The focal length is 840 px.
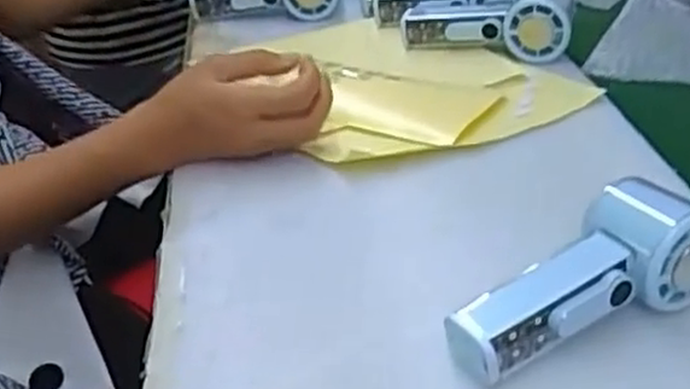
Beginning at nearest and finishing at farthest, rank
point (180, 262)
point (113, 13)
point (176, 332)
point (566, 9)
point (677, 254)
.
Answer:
point (677, 254) < point (176, 332) < point (180, 262) < point (566, 9) < point (113, 13)

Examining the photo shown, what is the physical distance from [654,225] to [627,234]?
0.015 meters

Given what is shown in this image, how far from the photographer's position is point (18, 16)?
1022 mm

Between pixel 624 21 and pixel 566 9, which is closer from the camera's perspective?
pixel 566 9

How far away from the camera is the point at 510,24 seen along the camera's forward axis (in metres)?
0.767

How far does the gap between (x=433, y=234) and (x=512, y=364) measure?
5.24 inches

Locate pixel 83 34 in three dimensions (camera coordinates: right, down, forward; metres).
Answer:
(-0.365, -0.223, 1.230)

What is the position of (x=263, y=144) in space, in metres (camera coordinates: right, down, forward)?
(-0.058, -0.035, 0.615)

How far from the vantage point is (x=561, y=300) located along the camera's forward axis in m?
0.421

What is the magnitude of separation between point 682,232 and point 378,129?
289mm

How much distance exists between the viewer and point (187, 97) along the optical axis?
1.992 feet

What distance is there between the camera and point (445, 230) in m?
0.533

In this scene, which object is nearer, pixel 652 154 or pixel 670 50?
pixel 652 154

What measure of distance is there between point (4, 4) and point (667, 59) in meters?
0.725

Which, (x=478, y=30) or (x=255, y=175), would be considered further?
(x=478, y=30)

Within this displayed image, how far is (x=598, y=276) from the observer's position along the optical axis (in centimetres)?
42.6

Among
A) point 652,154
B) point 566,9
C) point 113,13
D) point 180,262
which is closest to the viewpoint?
point 180,262

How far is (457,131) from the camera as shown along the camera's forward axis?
0.639m

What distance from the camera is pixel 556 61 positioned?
76.8 cm

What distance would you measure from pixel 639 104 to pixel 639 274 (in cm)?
38.0

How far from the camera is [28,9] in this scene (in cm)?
101.5

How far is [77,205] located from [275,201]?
16.6 cm

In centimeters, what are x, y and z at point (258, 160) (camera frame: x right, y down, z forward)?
(-6.3, -2.5, 63.6)
